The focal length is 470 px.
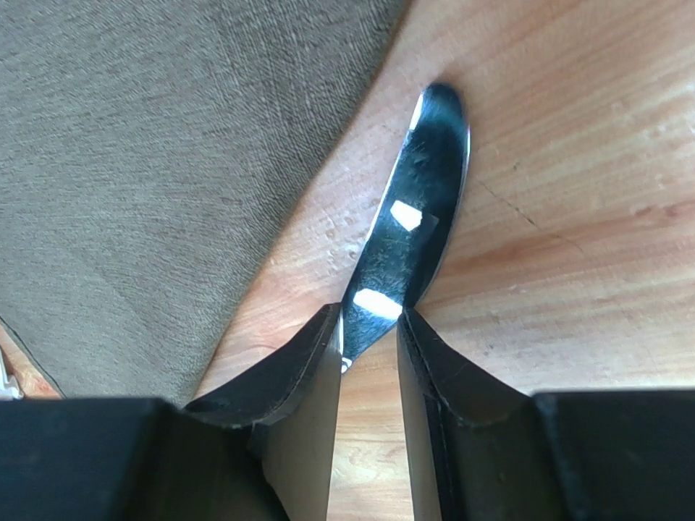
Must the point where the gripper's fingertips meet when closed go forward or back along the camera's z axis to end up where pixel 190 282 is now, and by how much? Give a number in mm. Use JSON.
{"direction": "forward", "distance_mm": 48}

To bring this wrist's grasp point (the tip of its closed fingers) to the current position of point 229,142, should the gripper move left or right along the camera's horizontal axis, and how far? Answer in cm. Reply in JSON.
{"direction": "left", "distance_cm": 4.3}

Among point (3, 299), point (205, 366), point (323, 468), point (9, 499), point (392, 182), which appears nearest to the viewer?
point (9, 499)

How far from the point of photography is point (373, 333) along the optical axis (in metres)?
0.15

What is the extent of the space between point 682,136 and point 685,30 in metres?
0.02

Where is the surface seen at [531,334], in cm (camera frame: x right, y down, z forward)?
(5.2, 2.1, 13.0)

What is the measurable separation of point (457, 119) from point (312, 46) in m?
0.04

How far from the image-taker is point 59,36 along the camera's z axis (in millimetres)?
152

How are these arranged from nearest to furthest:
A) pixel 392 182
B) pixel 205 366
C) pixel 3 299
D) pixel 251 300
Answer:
1. pixel 392 182
2. pixel 251 300
3. pixel 205 366
4. pixel 3 299

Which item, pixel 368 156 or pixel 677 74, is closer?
pixel 677 74

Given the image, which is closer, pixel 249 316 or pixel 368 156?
pixel 368 156

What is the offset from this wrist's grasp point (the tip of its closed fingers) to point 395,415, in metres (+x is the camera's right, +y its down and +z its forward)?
(0.012, 0.046, 0.037)

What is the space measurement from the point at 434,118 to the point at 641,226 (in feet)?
0.17

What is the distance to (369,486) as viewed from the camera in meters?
0.23

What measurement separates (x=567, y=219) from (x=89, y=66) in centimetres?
15.1

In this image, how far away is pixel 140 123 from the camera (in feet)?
0.51

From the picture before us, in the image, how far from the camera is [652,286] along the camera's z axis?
0.10m

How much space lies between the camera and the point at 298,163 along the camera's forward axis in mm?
135

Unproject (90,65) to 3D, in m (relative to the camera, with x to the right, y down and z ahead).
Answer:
(-0.082, -0.062, 0.152)

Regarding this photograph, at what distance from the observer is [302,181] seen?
5.44 inches

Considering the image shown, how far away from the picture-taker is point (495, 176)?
0.356ft

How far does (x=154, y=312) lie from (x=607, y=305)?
0.19m

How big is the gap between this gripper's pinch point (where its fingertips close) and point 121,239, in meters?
0.12

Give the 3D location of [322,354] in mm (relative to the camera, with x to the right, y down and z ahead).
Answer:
(-5, 20, 101)

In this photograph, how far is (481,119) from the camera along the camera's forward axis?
0.336 feet

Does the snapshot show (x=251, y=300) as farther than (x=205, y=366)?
No

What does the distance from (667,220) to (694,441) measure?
0.08m
